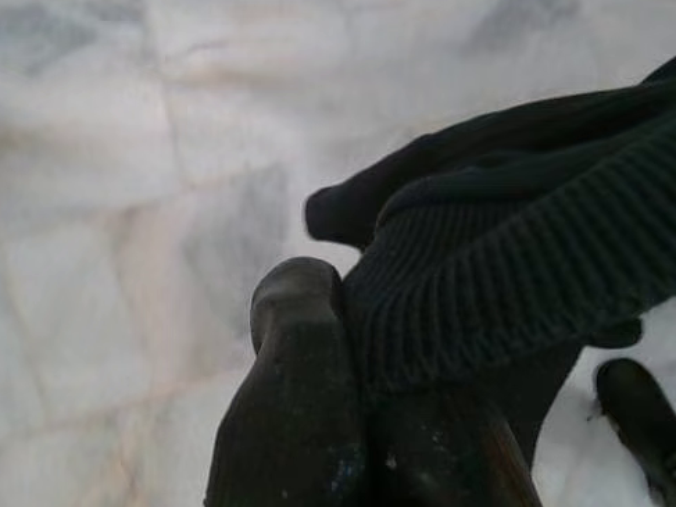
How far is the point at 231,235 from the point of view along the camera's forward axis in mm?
693

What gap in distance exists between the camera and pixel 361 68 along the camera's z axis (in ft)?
2.434

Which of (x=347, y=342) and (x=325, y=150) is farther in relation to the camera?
(x=325, y=150)

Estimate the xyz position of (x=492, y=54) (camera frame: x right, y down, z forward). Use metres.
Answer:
(0.199, -0.259, 0.748)

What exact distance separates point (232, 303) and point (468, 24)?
1.579 ft

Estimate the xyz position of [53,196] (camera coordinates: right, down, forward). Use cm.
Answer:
(-37.2, -7.4, 69.8)

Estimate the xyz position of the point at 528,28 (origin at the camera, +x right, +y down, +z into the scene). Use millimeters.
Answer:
(249, -296, 758)

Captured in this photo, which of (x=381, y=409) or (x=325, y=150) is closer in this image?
(x=381, y=409)

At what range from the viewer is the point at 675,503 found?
0.606 metres

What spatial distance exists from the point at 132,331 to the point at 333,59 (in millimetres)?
439

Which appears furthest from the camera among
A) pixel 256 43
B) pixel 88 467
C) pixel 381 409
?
pixel 256 43

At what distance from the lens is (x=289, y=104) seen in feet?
2.391

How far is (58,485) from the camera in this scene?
2.096 ft

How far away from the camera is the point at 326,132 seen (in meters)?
0.722

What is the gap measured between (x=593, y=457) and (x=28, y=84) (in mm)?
853

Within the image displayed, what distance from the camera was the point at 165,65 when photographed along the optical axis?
0.737m

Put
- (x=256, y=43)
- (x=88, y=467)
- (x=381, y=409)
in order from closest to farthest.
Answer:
(x=381, y=409) < (x=88, y=467) < (x=256, y=43)

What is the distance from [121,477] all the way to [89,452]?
0.164 feet

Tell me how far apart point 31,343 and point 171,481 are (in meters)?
0.246

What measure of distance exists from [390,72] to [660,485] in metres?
0.574

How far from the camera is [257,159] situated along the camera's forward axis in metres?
0.712

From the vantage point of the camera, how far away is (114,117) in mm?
720

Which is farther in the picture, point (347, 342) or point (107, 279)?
point (107, 279)
